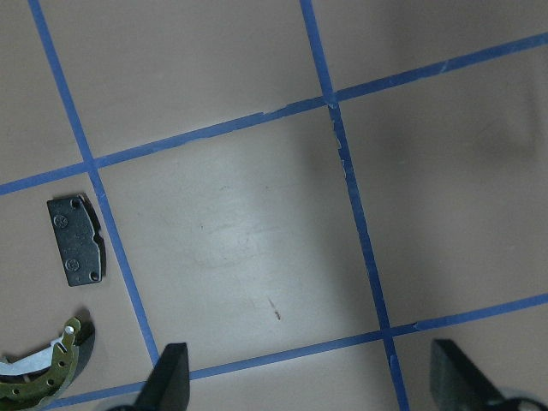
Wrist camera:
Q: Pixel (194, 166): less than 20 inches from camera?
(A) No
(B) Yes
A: B
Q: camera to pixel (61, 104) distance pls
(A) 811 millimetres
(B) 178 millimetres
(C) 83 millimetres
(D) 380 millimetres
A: D
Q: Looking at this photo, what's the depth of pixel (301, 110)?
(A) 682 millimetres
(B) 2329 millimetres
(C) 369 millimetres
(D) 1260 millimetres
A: C
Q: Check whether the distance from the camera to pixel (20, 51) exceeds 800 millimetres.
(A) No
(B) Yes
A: A
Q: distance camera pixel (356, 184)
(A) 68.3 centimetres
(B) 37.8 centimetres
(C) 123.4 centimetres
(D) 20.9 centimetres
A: B
